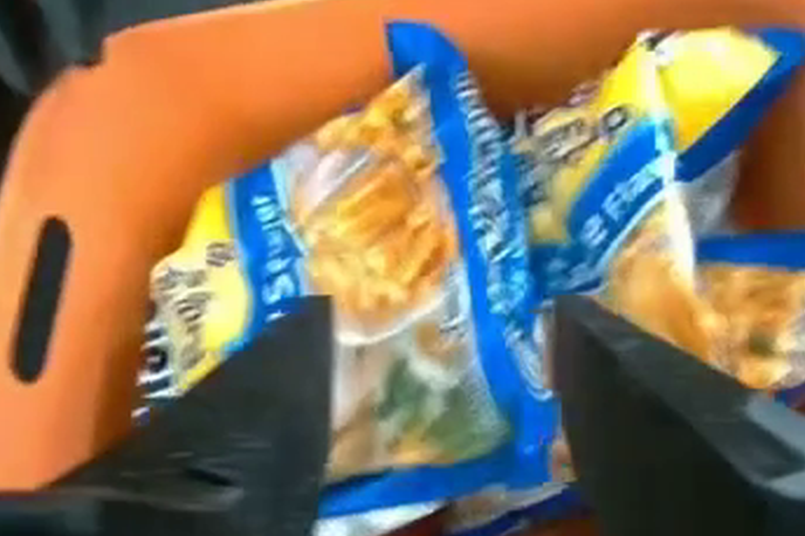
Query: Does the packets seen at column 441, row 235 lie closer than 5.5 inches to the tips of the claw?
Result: Yes
